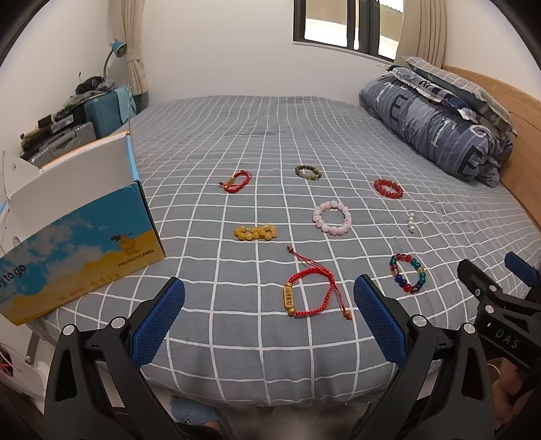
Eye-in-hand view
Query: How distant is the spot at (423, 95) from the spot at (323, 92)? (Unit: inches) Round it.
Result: ~25 in
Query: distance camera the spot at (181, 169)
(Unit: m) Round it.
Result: ~0.44 m
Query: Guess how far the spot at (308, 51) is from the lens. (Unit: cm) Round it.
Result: ~92 cm
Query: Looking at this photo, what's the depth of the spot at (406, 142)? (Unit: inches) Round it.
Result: ~32 in
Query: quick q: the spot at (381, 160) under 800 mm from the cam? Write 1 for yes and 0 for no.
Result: 1
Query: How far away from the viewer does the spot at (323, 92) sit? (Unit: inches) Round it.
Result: ~43 in
